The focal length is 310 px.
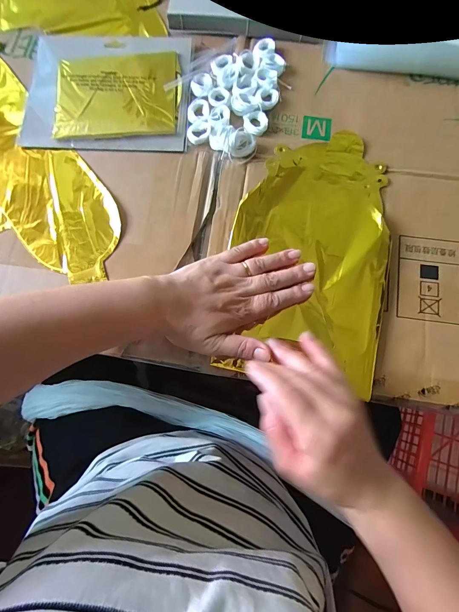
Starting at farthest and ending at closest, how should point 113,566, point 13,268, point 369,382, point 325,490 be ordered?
1. point 13,268
2. point 369,382
3. point 325,490
4. point 113,566

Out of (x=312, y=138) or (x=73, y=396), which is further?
(x=73, y=396)

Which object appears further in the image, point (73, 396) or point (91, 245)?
point (73, 396)

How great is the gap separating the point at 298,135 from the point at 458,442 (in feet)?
2.28

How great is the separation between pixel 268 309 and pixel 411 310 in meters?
0.15

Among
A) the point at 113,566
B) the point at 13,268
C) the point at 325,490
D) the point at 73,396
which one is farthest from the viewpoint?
the point at 73,396

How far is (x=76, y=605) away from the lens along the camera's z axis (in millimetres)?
152

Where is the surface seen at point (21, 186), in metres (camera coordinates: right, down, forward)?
(-0.244, -0.140, 0.361)

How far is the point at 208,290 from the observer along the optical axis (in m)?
0.29

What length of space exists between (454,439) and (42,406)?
793 mm

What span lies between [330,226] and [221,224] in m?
0.12

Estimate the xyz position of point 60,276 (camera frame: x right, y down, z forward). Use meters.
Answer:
(-0.182, -0.032, 0.331)

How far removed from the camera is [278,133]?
0.37 metres

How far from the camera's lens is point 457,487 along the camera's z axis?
0.63 metres

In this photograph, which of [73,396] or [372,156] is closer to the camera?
[372,156]

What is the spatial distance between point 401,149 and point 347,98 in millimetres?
92

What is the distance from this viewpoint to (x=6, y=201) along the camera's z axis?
1.166ft

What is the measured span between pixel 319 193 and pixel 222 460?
0.32 m

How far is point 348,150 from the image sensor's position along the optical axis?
0.35 meters

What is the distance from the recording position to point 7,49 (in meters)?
0.42

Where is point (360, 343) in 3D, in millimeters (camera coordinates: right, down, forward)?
(130, 37, 304)

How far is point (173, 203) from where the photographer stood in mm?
349

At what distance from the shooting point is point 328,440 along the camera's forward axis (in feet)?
0.69
